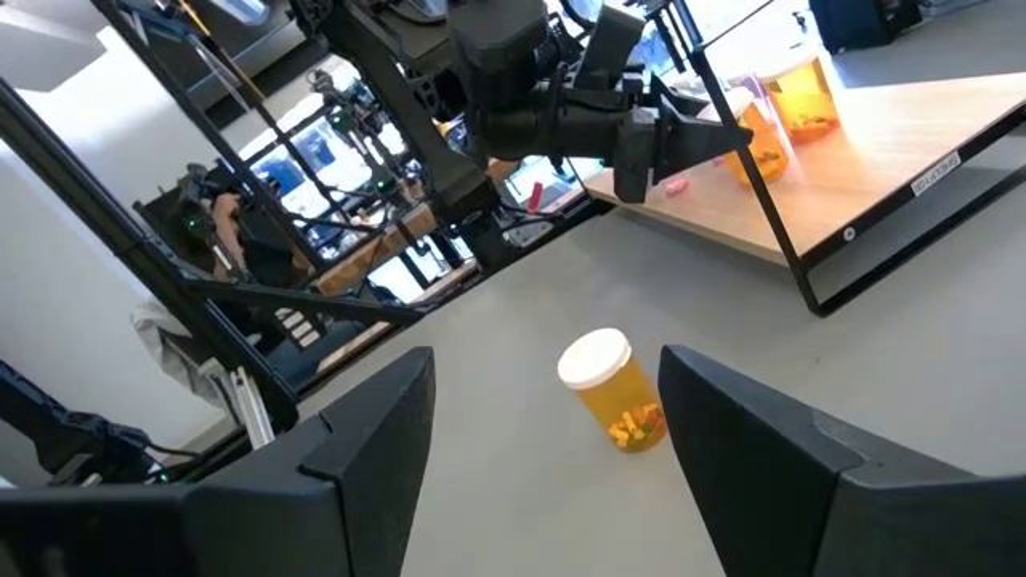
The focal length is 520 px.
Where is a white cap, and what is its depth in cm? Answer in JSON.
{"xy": [597, 355], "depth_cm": 31.2}
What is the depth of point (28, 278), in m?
2.79
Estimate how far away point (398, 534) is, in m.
0.08
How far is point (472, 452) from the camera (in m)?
0.43
